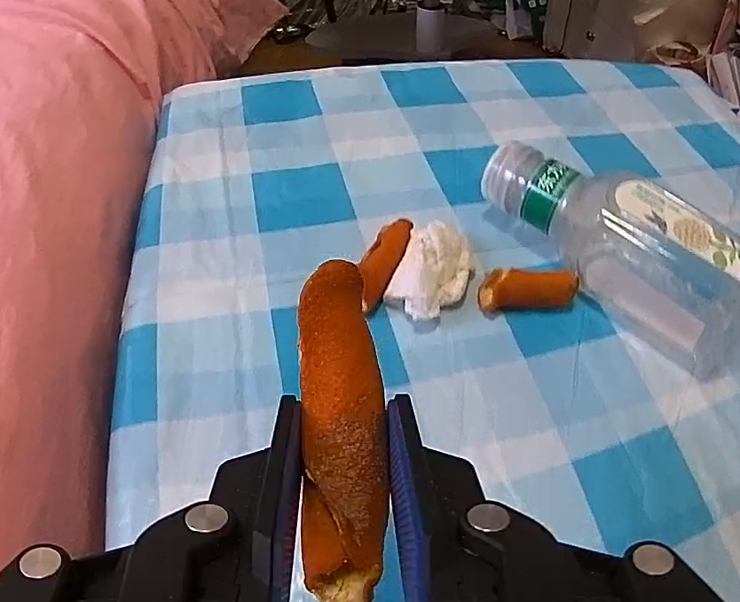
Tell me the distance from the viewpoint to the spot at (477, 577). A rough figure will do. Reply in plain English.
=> 7 cm.
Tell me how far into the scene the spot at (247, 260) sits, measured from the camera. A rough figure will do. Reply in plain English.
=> I'd estimate 28 cm.
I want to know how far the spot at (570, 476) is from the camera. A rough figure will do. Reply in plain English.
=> Looks like 21 cm.
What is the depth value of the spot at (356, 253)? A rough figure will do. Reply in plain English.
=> It's about 29 cm away.
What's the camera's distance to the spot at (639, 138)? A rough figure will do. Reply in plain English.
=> It's roughly 38 cm from the lens.
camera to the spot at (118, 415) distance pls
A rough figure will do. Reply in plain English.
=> That's 22 cm.
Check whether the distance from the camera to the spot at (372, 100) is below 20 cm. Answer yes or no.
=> No.
